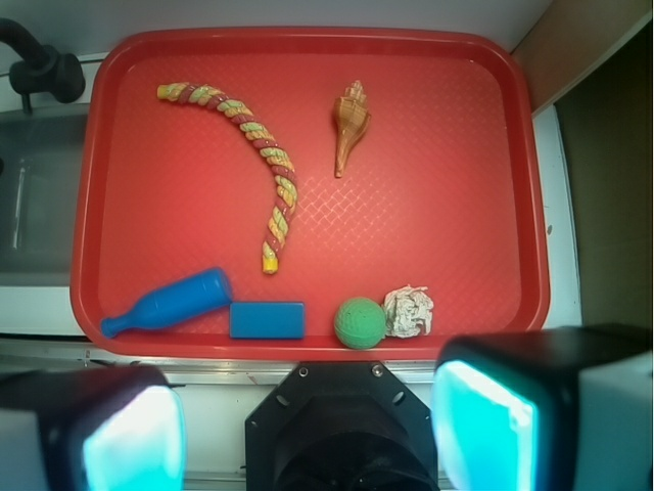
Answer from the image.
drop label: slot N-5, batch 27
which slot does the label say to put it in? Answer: The label says slot N-5.
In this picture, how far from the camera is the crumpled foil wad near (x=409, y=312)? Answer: 28.1 cm
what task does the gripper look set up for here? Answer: It looks set up to pick or sort small objects on a tray.
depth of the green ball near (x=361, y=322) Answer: 26.9 cm
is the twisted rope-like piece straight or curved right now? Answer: It's curved in an arc.
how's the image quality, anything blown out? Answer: Mostly clear, bright cyan glare at bottom corners
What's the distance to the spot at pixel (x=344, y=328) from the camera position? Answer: 26.9 cm
